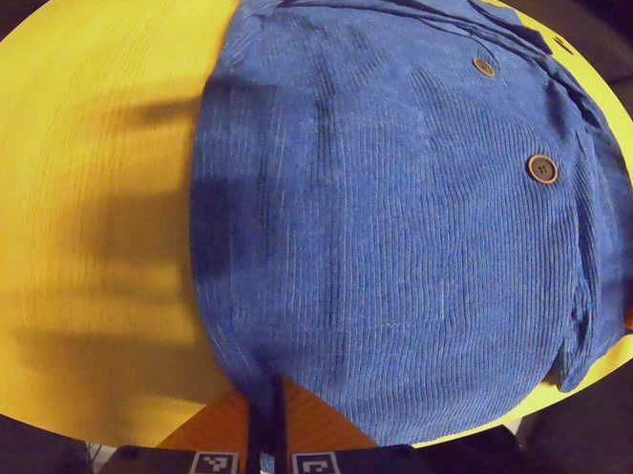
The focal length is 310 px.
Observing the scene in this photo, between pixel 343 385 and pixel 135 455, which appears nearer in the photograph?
pixel 135 455

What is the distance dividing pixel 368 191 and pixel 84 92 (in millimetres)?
212

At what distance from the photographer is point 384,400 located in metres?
0.141

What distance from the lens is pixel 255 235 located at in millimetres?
141

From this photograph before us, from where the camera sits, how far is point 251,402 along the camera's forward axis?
0.354 feet

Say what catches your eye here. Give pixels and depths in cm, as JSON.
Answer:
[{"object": "blue garment", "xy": [400, 212], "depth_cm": 15.5}, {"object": "round wooden table", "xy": [38, 212], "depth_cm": 13.6}]

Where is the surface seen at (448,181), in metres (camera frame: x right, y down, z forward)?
(0.075, -0.037, 0.161)

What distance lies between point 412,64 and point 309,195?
0.444 feet

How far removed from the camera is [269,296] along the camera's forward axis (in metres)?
0.139

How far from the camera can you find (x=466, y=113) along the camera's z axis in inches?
6.73

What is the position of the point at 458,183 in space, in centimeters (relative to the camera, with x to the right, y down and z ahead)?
(8.2, -3.7, 16.1)

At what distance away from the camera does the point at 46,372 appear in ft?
0.400

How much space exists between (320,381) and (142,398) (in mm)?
102

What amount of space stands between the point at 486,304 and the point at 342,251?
0.097 meters

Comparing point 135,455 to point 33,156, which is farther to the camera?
point 33,156

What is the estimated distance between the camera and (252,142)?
0.147 meters

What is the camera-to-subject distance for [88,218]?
14.1cm
